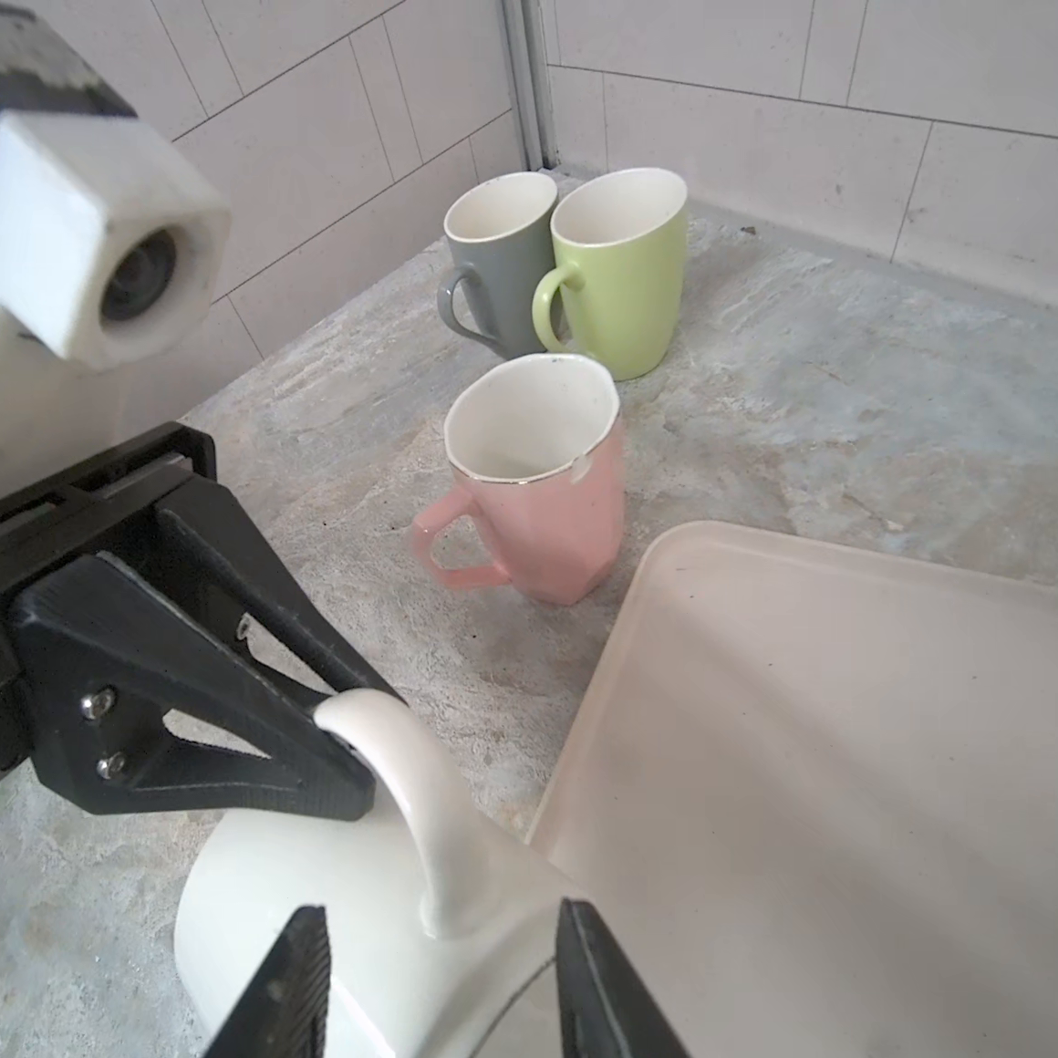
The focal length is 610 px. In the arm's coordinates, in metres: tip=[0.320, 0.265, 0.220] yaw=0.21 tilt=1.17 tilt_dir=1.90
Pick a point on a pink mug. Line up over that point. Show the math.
Pink mug: pixel (534, 492)
Spot straight below the gripper: (582, 1051)
Error right in the picture ≈ 0.014 m (measured in the arm's xy plane; from this camera angle, the point appears left of the landing spot)
Error up in the picture ≈ 0.189 m
Picture right, in the arm's axes = (cos(yaw), sin(yaw)) = (cos(0.21), sin(0.21)) = (0.978, 0.208)
Picture up, in the arm's axes = (-sin(yaw), cos(yaw)) = (-0.208, 0.978)
Move = error right * picture right + error up * picture up = 0.014 * (0.978, 0.208) + 0.189 * (-0.208, 0.978) = (-0.026, 0.188) m
Target = tip + move = (0.320, 0.265) + (-0.026, 0.188) = (0.294, 0.453) m
Length of the move = sqrt((-0.026)^2 + 0.188^2) = 0.190 m
Already lined up (within 0.02 m)? 0.190 >= 0.02, so no
